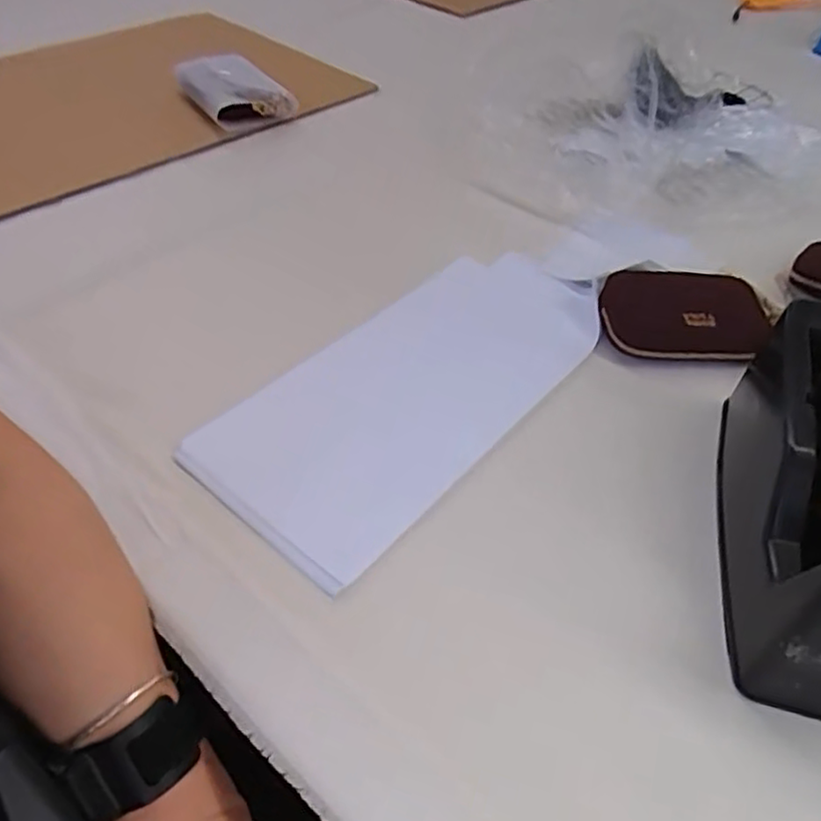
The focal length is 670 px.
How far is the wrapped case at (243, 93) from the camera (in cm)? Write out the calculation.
Opposite edges: (174, 69), (297, 112)
Actual size: about 14.0 cm
Size in the image = sqrt((297 - 174)^2 + (112 - 69)^2) = 130 px
Depth = focal length * actual size / size in the image = 670 * 14.0 / 130 = 72.2 cm
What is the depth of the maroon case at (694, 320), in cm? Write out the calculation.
Opposite edges: (599, 311), (770, 321)
Actual size: about 12.7 cm
Size in the image = sqrt((770 - 599)^2 + (321 - 311)^2) = 171 px
Depth = focal length * actual size / size in the image = 670 * 12.7 / 171 = 49.8 cm
